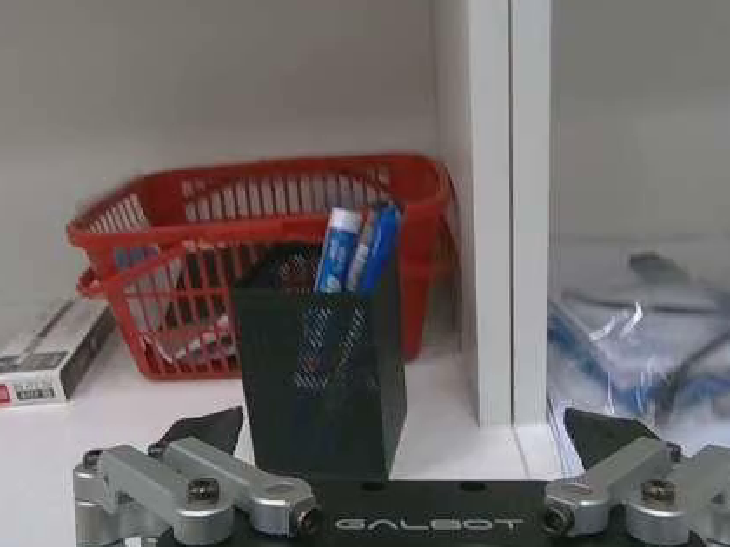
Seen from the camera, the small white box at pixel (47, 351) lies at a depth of 19.0 in.
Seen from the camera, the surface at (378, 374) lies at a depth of 13.1 in.
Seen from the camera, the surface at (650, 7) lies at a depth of 20.9 in.
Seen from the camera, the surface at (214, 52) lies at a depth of 21.6 in.
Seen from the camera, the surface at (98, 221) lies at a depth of 18.9 in.
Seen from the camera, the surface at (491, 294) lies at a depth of 14.3 in.
